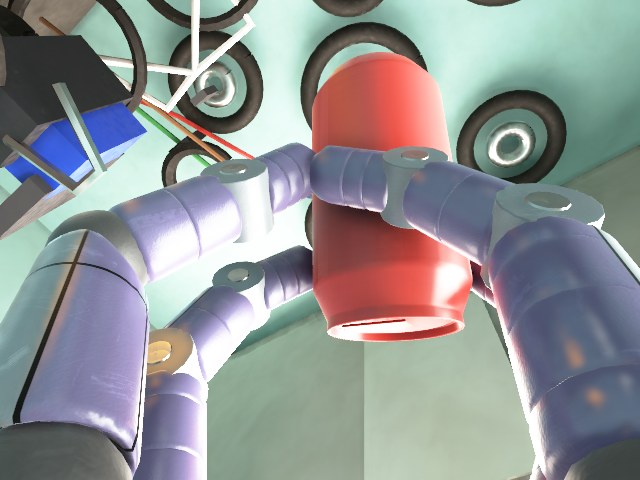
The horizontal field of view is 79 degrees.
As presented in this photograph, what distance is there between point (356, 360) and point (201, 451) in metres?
2.888

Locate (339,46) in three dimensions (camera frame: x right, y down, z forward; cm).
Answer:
(12.5, -124.0, 250.7)

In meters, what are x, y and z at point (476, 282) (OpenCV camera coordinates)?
(0.059, 0.016, 0.147)

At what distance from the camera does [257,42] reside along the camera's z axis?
272.3cm

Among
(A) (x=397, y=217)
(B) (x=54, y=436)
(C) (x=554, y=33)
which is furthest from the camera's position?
(C) (x=554, y=33)

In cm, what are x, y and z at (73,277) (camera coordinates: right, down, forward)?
(-4.3, 0.7, 6.8)

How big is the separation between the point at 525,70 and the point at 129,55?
2.789m

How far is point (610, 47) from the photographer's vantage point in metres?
2.527

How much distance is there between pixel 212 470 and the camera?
287.6cm

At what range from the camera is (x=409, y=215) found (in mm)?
109

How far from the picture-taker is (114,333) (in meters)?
0.062

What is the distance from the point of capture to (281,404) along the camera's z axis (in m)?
2.985

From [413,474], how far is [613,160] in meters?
2.563

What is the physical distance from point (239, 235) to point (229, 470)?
3170 mm

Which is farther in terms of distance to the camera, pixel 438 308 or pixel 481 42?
pixel 481 42

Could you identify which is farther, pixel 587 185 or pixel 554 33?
pixel 587 185

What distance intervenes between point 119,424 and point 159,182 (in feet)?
11.666

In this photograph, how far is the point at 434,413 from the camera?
208.7 centimetres

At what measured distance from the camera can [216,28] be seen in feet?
6.829

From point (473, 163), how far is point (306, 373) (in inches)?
79.47

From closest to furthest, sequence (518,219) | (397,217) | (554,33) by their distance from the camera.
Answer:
(518,219) → (397,217) → (554,33)

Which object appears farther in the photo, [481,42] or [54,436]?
[481,42]

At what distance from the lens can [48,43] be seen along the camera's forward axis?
1.543 m
